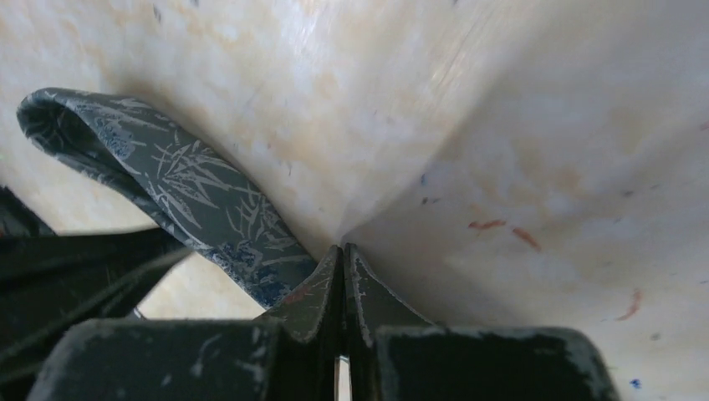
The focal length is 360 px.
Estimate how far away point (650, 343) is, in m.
0.107
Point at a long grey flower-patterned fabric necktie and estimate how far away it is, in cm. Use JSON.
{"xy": [102, 131], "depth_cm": 14.2}
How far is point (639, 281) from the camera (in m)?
0.099
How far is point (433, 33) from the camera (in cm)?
9.4
